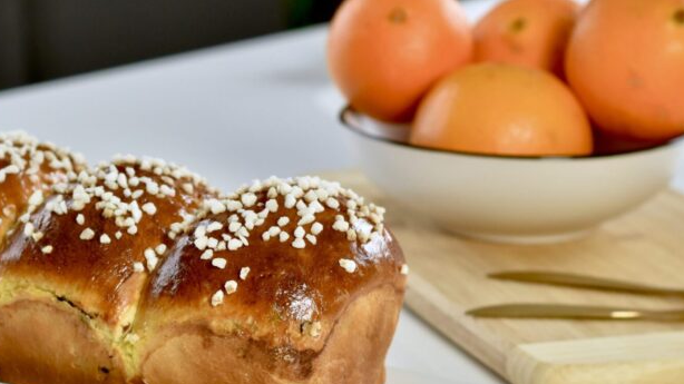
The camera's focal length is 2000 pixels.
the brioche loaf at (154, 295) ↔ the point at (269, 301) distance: 57 millimetres.
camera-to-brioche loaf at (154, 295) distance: 896 millimetres.
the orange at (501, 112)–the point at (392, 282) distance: 188 millimetres.
